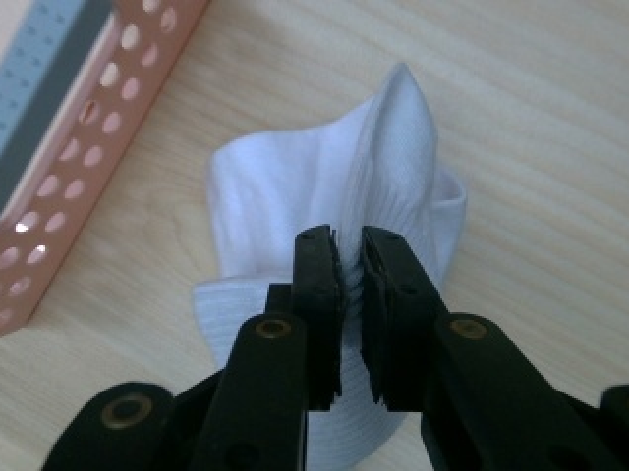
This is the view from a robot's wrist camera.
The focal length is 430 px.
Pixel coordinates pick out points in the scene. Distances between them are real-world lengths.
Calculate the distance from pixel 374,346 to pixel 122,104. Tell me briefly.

The estimated distance from pixel 122,104 to pixel 374,346 is 0.136 m.

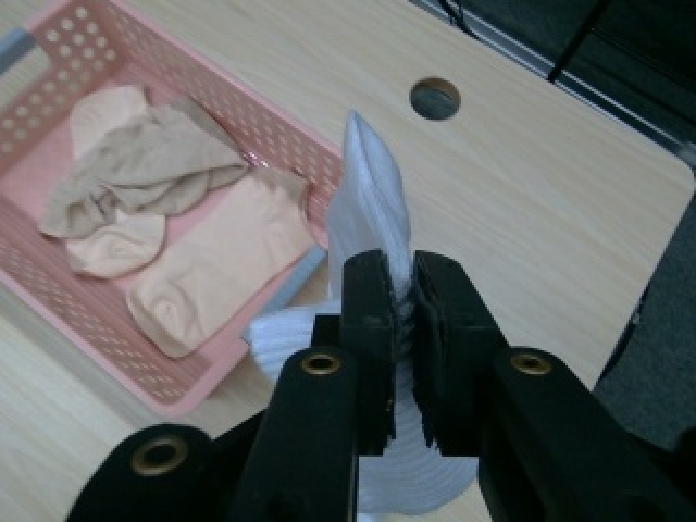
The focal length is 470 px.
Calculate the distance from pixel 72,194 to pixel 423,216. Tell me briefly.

The estimated distance from pixel 423,216 to pixel 72,194 is 0.298 m.

